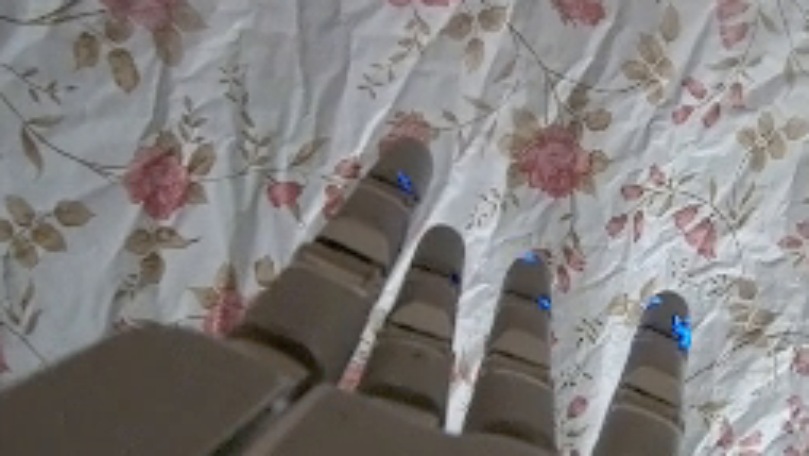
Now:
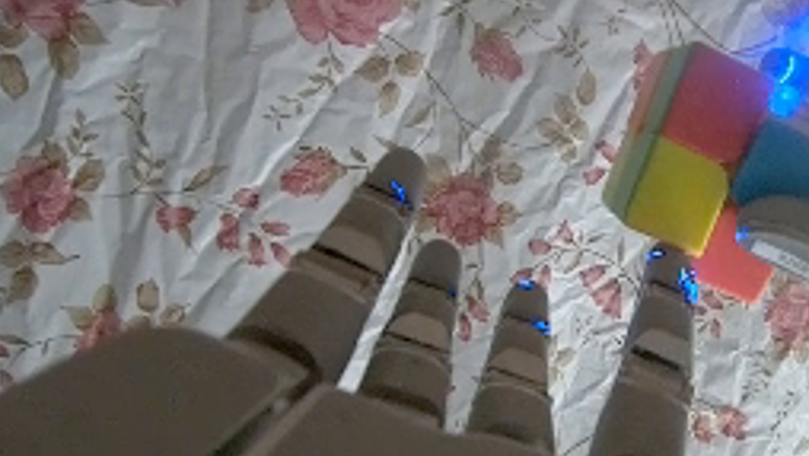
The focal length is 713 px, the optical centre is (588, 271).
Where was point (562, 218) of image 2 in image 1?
[652, 161]
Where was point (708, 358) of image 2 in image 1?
[806, 290]
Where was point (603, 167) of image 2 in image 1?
[691, 104]
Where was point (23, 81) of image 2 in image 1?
[134, 73]
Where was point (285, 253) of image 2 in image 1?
hidden
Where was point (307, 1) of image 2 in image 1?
out of view
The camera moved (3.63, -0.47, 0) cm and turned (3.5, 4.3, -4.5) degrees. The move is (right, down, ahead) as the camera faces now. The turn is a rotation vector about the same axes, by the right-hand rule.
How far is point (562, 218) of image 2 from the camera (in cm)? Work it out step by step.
Match in image 1: (652, 161)
Lens distortion: small, but non-square pixels can throw off triangulation
Estimated depth ≈ 61.0 cm
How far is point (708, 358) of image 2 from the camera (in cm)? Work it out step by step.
Match in image 1: (806, 290)
Lens distortion: small
Without the rotation = (806, 290) rotated by (-3.5, -4.3, 4.5) degrees = (746, 348)
Parallax in x = 746 − 708 = 38 px
Pixels from centre = 746 − 588 = 158 px
Depth = (focal length × move right − pixels from centre × move ahead) / parallax = (713 × 3.63 − 158 × 0) / 38 = (2588.19 − 0) / 38 = 2588.19 / 38 = 68.1 cm
